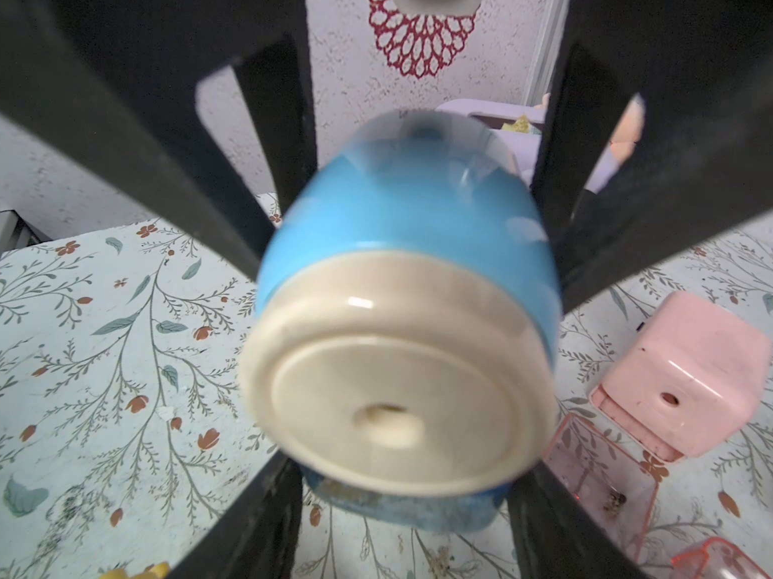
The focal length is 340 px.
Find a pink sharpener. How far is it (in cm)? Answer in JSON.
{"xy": [680, 392], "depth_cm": 16.8}
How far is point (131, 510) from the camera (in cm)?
17.8
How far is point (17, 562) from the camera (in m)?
0.162
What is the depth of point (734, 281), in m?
0.330
